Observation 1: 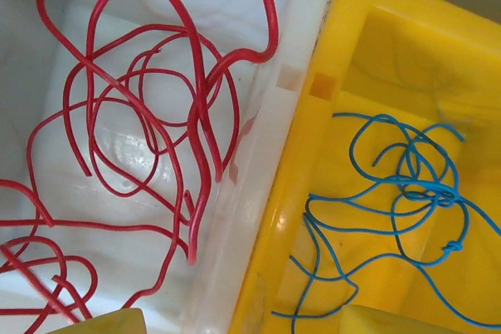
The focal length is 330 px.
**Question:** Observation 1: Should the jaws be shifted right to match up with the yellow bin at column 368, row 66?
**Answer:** yes

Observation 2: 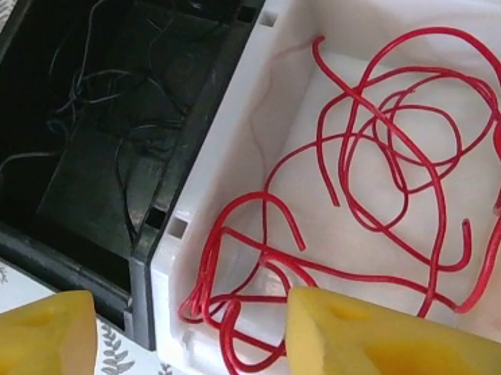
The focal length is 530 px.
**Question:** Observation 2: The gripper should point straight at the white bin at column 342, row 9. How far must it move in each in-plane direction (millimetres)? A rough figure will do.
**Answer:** Move the gripper 68 mm to the right and 17 mm up.

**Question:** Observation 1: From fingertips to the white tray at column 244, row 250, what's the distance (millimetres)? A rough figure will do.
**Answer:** 21 mm in a straight line.

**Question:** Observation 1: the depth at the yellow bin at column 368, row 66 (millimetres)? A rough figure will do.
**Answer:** Around 125 mm.

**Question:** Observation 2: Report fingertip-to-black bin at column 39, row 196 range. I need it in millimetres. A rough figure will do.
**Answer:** Estimated at 226 mm.

